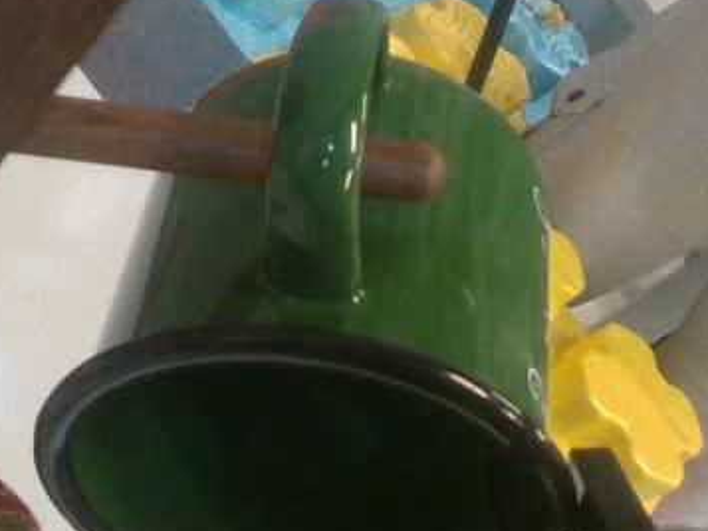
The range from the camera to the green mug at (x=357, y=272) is 16.1 cm.
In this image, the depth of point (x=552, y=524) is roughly 16.5 cm.
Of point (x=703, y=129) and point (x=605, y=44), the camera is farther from point (x=605, y=44).
